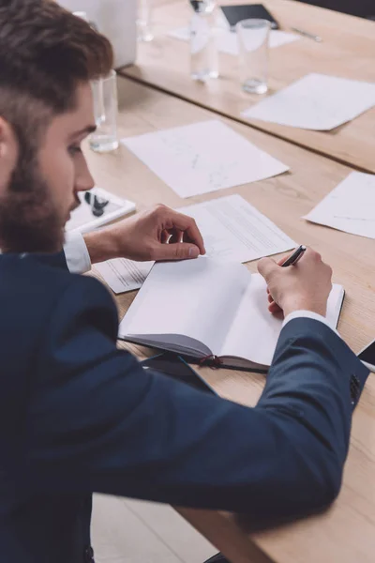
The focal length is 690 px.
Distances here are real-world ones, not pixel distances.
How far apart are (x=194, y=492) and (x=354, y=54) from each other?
1.70 metres

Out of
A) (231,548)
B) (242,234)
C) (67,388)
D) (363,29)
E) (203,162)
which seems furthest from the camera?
(363,29)

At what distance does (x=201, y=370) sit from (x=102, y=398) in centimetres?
32

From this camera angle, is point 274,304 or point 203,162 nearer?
point 274,304

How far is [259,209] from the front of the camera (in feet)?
4.44

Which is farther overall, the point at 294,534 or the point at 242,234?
the point at 242,234

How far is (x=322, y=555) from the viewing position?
718mm

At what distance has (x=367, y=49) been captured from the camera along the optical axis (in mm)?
2109

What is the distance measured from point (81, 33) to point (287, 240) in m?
0.60

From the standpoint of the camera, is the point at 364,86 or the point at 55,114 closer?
the point at 55,114

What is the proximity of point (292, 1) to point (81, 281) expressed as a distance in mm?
2108

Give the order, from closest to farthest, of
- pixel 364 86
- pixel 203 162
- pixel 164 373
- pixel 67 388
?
pixel 67 388 < pixel 164 373 < pixel 203 162 < pixel 364 86

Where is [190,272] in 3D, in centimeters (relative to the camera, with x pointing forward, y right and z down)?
(113, 1, -1)

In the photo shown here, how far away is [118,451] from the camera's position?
2.23 feet

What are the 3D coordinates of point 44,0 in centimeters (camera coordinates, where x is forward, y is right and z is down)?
(78, -16, -32)

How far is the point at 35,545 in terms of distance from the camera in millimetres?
830

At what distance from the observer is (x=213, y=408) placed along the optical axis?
2.41 ft

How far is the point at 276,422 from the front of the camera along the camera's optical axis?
30.2 inches

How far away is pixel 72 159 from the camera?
763mm

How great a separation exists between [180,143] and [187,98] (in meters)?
0.27

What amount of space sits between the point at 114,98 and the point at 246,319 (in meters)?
0.80

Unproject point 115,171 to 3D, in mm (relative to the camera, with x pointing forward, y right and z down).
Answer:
(1520, -158, -242)

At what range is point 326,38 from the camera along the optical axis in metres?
2.19
